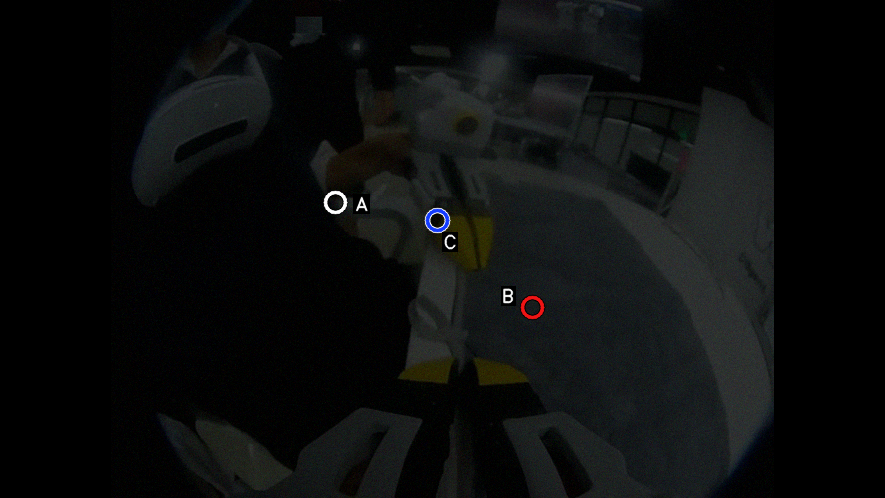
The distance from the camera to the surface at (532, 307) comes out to 157 millimetres.
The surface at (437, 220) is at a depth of 185 millimetres.
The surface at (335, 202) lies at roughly 384 millimetres from the camera.
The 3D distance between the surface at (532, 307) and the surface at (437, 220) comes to 104 millimetres.
